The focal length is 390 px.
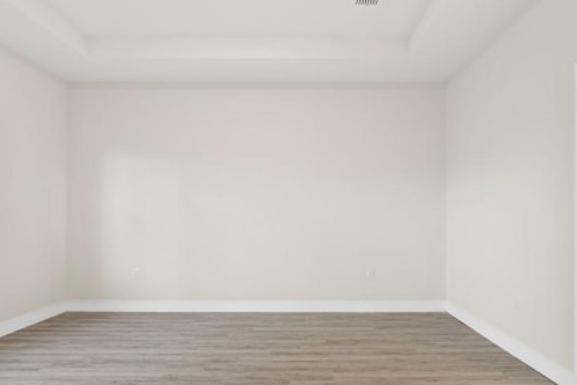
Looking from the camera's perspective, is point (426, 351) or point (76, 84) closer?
point (426, 351)

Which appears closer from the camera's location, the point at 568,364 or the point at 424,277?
the point at 568,364

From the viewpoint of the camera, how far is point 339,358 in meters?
3.19

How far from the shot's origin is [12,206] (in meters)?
4.10

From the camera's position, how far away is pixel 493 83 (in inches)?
144

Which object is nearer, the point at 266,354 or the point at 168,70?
the point at 266,354

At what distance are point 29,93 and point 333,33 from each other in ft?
11.0

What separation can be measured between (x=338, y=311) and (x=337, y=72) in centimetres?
288

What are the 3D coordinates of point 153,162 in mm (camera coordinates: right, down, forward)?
(-1702, -367, 4966)

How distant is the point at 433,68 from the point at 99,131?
13.5 feet

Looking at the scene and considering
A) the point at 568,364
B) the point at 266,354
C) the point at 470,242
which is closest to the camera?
the point at 568,364

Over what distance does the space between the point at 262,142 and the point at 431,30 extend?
7.58 ft

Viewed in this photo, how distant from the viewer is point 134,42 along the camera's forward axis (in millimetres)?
4197

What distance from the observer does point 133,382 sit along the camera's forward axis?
2770mm

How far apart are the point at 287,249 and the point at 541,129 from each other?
3.00 m

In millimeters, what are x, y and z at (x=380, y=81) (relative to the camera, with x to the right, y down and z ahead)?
(1152, -1372, 4828)

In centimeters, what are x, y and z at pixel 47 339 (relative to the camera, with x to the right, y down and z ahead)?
(-232, 143, 376)

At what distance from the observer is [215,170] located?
16.2 ft

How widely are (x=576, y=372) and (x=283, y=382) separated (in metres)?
1.98

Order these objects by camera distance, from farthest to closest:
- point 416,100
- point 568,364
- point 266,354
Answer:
point 416,100, point 266,354, point 568,364

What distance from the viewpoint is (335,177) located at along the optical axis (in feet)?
16.0

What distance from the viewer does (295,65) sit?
4.28 m

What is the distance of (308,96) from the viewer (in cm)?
492
